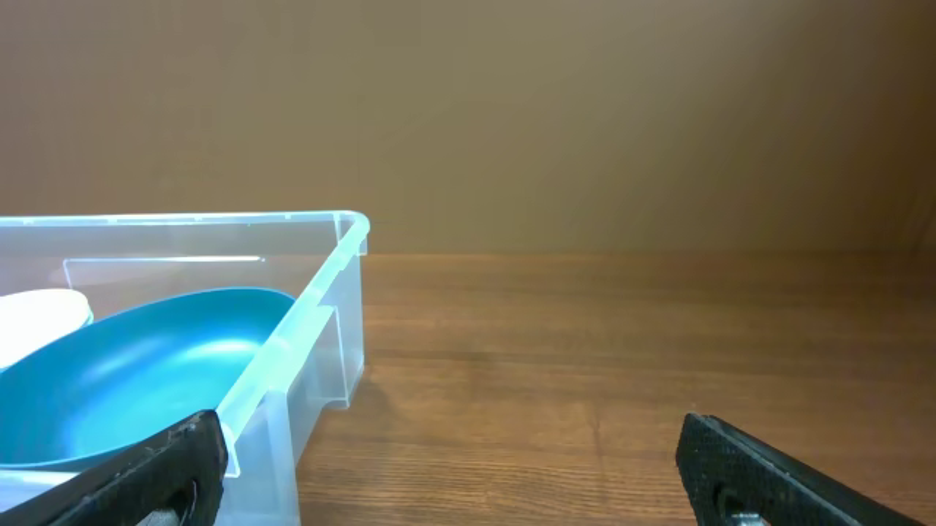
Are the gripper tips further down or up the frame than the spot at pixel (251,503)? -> In the frame, the gripper tips appear further up.
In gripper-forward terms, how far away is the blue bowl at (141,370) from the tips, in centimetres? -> Approximately 23.1 cm.
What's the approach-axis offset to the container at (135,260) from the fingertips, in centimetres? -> Close to 30.8 cm.
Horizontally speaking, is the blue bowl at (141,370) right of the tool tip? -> No
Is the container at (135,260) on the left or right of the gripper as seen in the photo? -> Looks like left.
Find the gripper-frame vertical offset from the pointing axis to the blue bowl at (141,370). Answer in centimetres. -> The gripper's vertical error to the blue bowl at (141,370), expressed in its own frame, is 16.4 cm down.
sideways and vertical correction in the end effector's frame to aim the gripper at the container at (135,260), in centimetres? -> The gripper should go 29.5 cm left and 10.3 cm down.
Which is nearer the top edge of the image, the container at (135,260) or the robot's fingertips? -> The container at (135,260) is closer to the top edge than the robot's fingertips.
